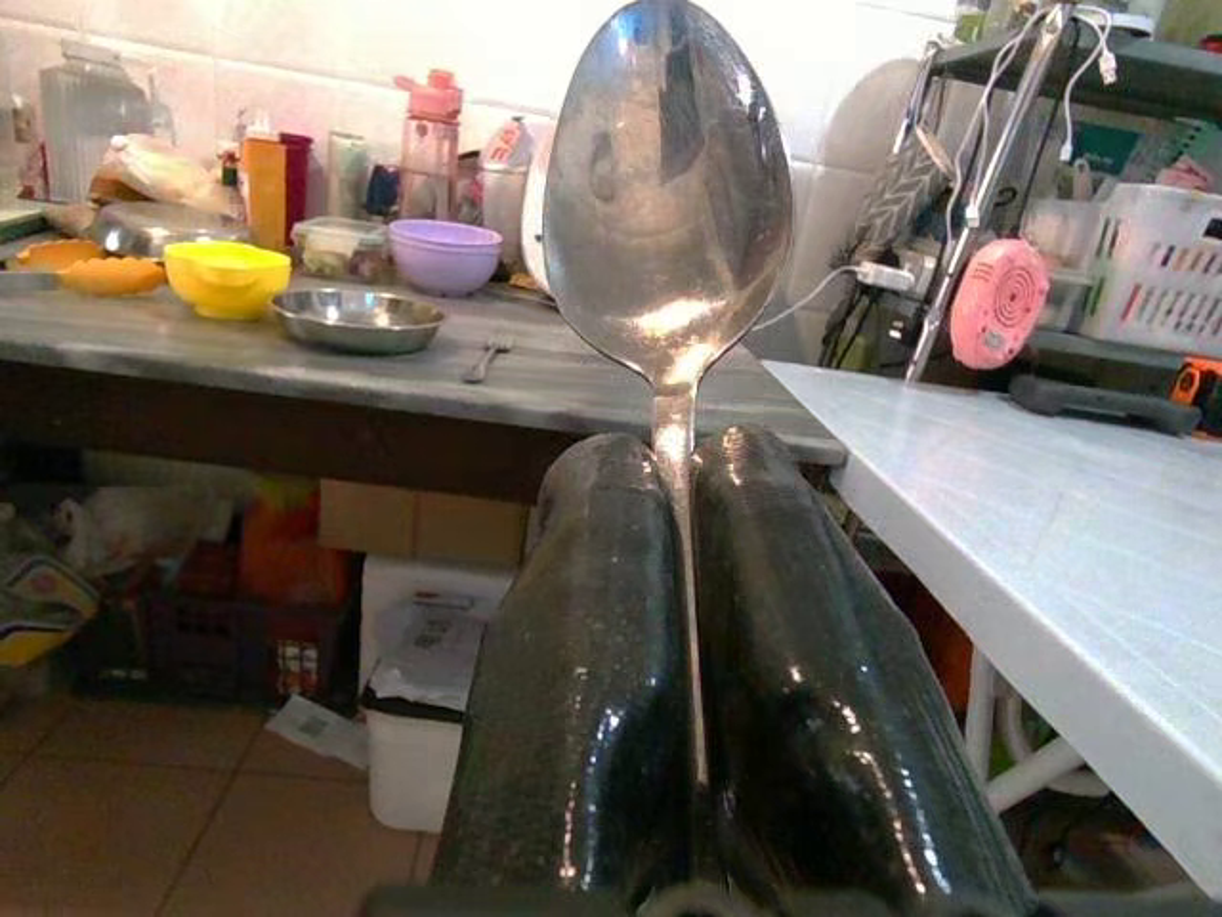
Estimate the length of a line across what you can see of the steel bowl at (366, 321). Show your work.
True span ≈ 12.8 cm
Edge pixels: (278, 314), (436, 328)
Span in pixels = √((436 − 278)² + (328 − 314)²) = 159 px
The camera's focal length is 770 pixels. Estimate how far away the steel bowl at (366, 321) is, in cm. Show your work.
Distance from the camera = focal length × true span ÷ span in pixels = 770 × 12.8 ÷ 159 = 62.0 cm
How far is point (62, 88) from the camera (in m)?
1.058
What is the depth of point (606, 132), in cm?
11.6
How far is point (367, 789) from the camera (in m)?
1.098
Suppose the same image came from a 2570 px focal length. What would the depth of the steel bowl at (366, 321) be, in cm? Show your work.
Distance from the camera = focal length × true span ÷ span in pixels = 2570 × 12.8 ÷ 159 = 206.9 cm
